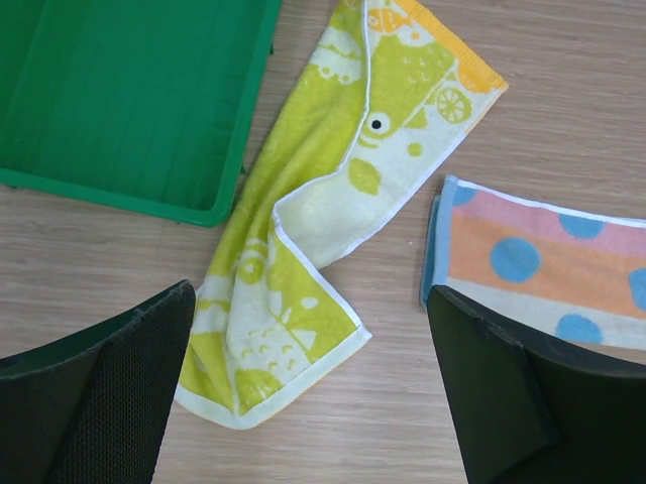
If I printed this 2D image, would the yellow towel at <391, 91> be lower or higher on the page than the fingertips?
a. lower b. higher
b
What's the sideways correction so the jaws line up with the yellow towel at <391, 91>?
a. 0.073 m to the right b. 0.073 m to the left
a
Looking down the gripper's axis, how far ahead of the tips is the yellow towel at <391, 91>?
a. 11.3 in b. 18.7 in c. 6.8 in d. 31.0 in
a
